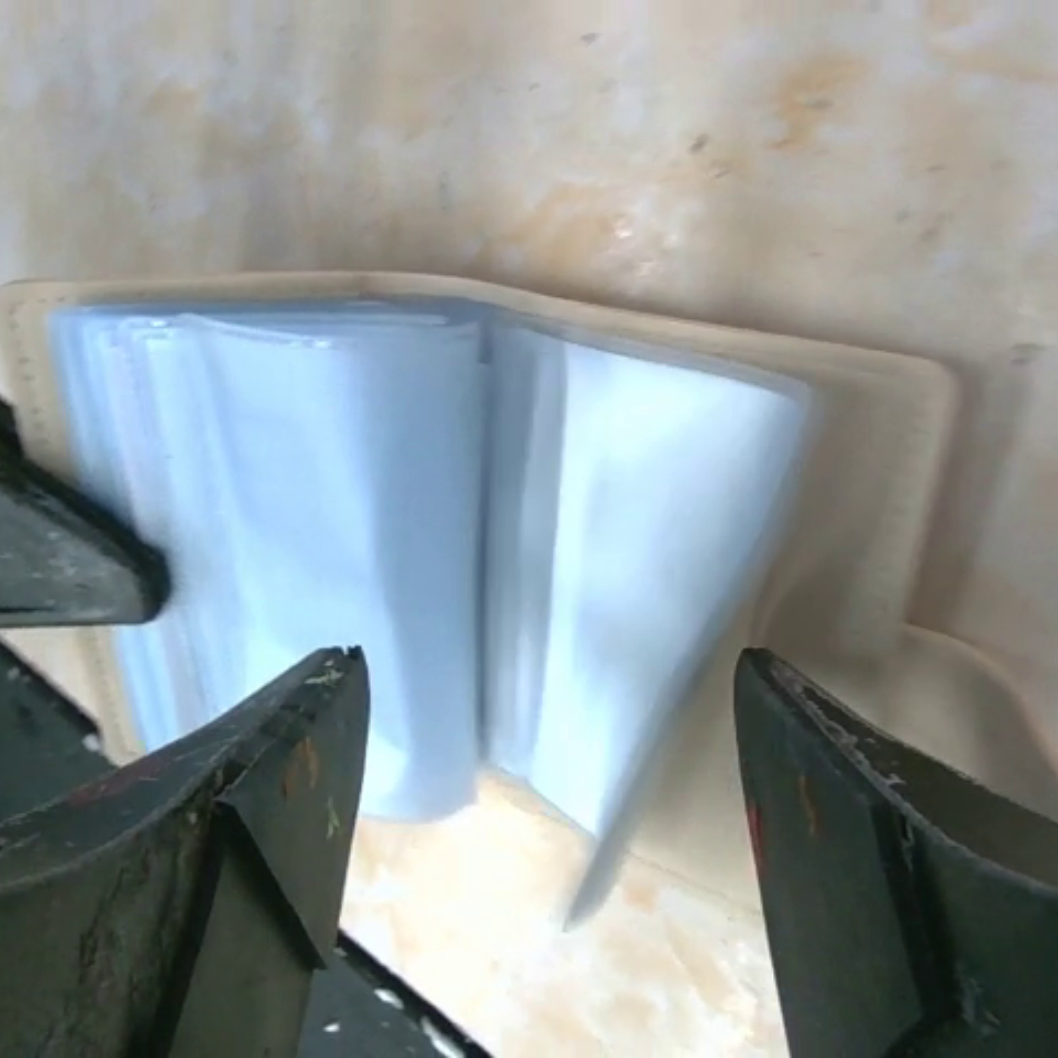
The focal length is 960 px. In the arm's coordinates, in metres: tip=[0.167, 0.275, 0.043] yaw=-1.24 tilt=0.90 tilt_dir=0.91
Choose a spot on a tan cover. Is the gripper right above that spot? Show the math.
Tan cover: pixel (825, 611)
Going straight down, the gripper lands at: (607, 641)
Error right in the picture: about 0.033 m
Error up in the picture: about 0.007 m
Picture right, in the arm's axes = (cos(yaw), sin(yaw)) = (cos(-1.24), sin(-1.24)) = (0.325, -0.946)
Picture up, in the arm's axes = (-sin(yaw), cos(yaw)) = (0.946, 0.325)
Move = error right * picture right + error up * picture up = 0.033 * (0.325, -0.946) + 0.007 * (0.946, 0.325) = (0.017, -0.029) m
New position = tip + move = (0.167, 0.275) + (0.017, -0.029) = (0.184, 0.246) m
Distance to move = sqrt(0.017^2 + (-0.029)^2) = 0.034 m
Lined up (within 0.02 m)? 0.034 >= 0.02, so no
